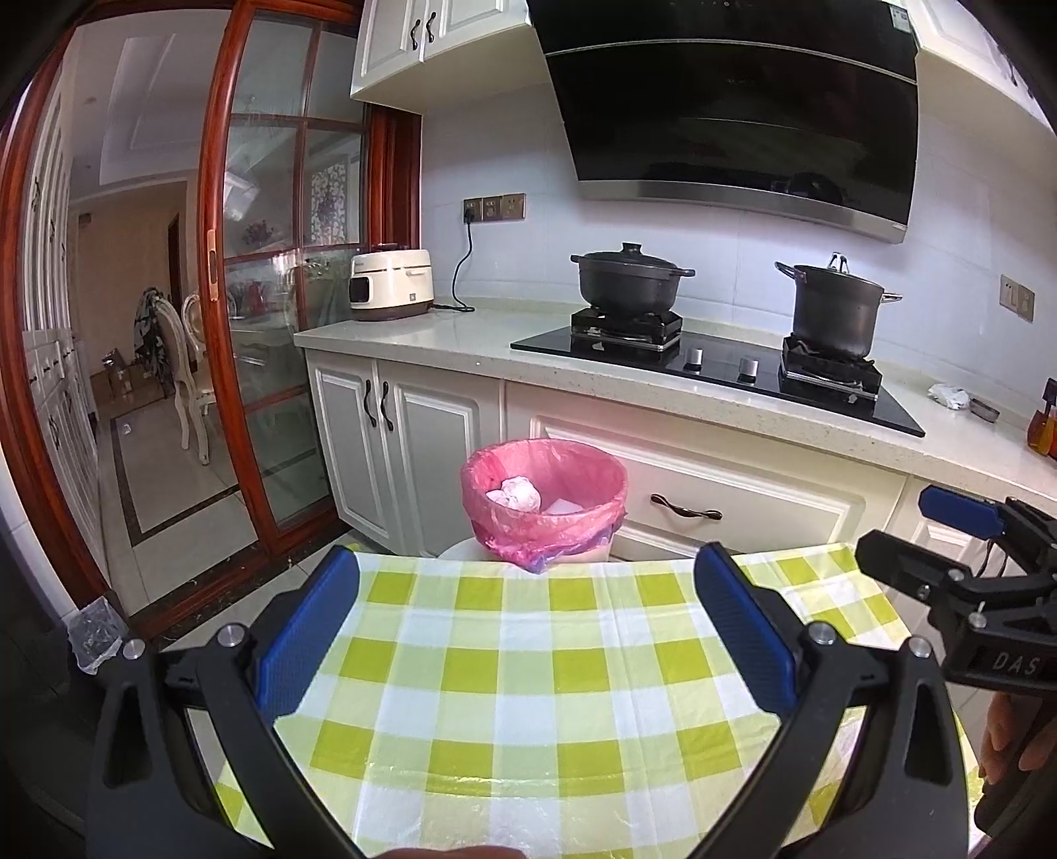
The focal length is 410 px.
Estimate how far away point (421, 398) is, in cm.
90.7
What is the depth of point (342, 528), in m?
1.511
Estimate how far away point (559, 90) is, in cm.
75.1
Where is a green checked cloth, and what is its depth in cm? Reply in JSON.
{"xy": [567, 711], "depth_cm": 32.5}
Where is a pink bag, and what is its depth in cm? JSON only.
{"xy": [578, 472], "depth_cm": 70.8}
